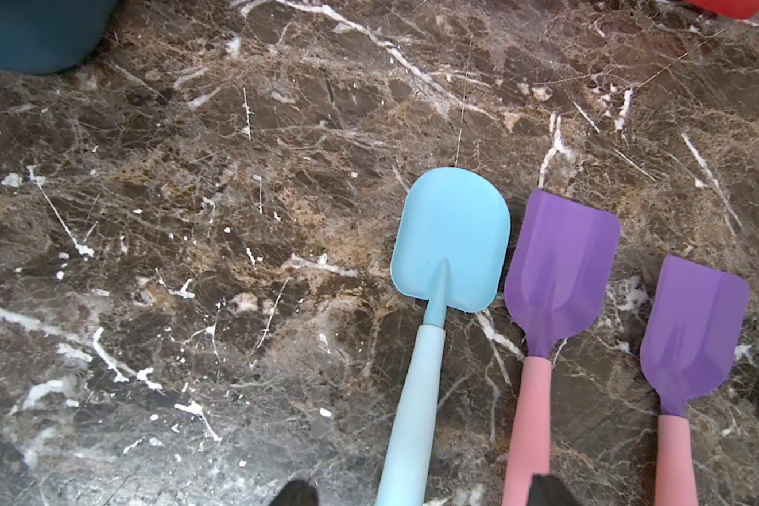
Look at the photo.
If a tool sits on the right side of the purple shovel seen at (690,340) in the camera's view and pushes it sideways, will the purple shovel seen at (690,340) move away from the gripper?

No.

In the unaltered camera image, is the purple shovel seen at (690,340) to the left or right of the gripper?

Right.

Stitching this image onto the left end of a panorama, would the teal storage box seen at (20,19) sit nearer the stitch line than the far edge?

No.

